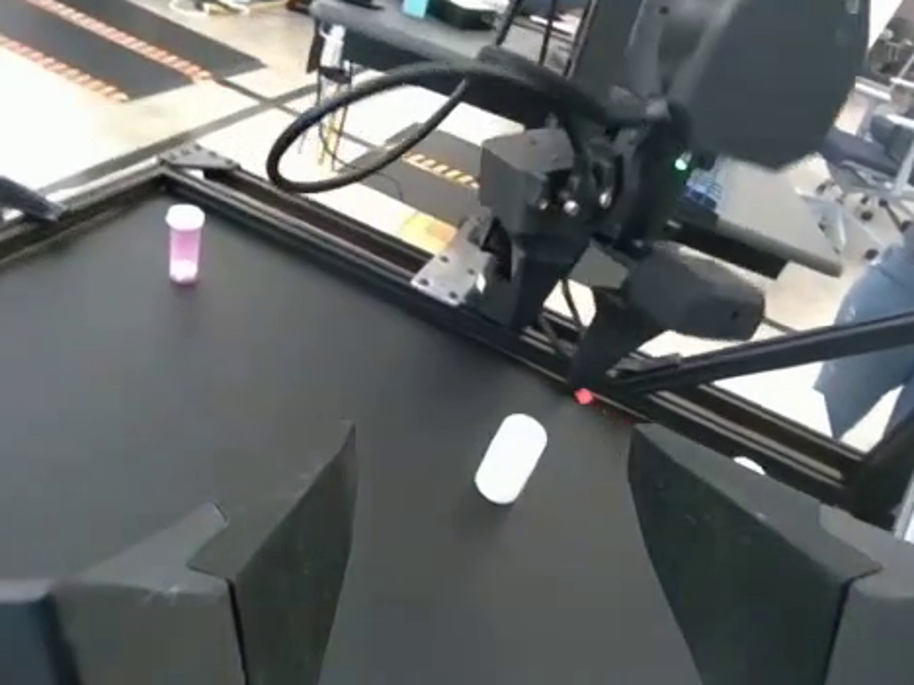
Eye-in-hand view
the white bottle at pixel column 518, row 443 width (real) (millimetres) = 31
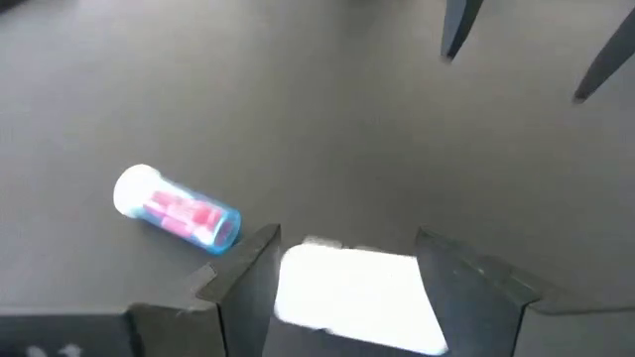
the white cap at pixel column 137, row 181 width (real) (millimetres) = 27
